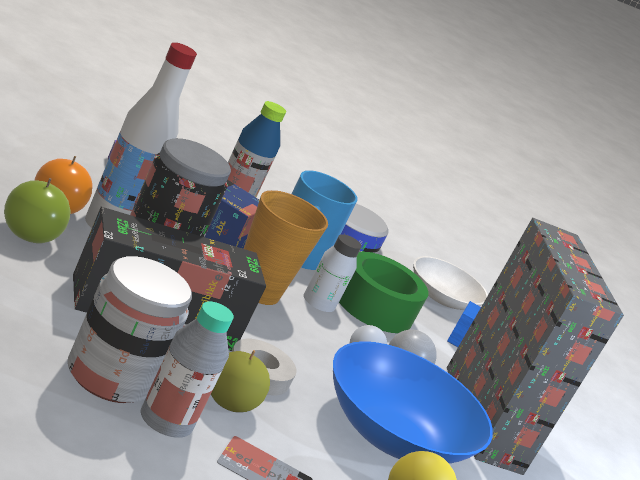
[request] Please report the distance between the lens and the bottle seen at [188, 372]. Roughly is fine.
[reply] 4 feet
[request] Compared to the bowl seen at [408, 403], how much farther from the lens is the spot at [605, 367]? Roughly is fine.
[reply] 1 foot
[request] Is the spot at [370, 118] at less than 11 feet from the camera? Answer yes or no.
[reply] yes
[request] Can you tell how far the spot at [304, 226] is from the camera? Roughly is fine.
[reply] 5 feet
